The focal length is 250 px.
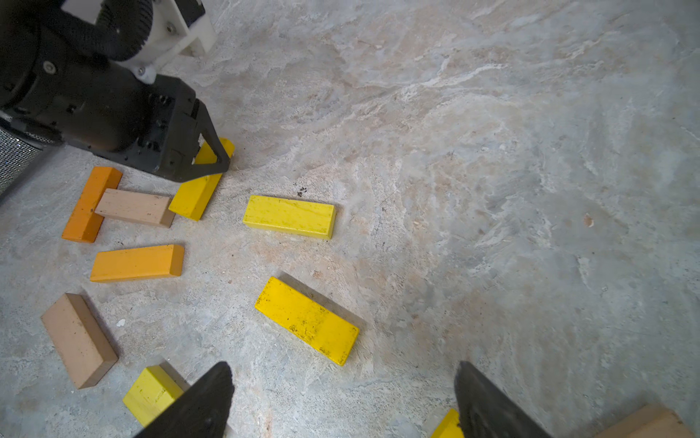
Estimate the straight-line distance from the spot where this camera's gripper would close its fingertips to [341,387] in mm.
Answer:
127

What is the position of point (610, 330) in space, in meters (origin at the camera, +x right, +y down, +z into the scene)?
(0.206, 0.069, 0.186)

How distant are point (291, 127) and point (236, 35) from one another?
0.200m

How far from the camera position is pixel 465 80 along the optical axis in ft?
0.914

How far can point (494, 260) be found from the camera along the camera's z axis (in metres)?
0.214

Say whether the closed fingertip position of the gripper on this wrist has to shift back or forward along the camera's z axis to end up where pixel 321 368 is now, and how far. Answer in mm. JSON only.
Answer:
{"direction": "forward", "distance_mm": 114}

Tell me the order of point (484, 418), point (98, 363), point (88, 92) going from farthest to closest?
point (98, 363), point (88, 92), point (484, 418)

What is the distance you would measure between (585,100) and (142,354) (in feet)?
1.637

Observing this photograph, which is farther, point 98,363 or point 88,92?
point 98,363

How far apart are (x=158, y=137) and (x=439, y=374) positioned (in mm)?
281

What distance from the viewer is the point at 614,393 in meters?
0.174

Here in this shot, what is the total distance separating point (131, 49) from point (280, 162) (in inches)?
5.86

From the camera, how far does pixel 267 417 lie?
20.4 centimetres

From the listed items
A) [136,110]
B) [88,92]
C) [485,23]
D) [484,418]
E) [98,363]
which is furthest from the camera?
[485,23]

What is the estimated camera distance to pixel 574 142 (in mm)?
236

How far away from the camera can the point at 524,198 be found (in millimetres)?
227

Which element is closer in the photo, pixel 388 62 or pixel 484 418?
pixel 484 418

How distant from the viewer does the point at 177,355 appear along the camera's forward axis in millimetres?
232

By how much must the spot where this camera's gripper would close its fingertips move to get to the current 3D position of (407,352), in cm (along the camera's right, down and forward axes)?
(5.5, 4.2, 10.8)

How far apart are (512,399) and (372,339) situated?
0.109m

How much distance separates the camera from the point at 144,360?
235 millimetres

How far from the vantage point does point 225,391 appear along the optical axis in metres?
0.089

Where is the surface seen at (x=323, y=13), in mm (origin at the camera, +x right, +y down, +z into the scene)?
(-22, -293, 354)

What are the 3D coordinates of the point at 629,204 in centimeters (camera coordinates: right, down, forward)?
(25.0, -2.2, 21.1)

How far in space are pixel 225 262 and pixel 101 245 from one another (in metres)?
0.165

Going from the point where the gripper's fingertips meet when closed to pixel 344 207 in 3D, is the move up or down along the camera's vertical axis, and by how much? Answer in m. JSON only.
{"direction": "up", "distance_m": 0.074}
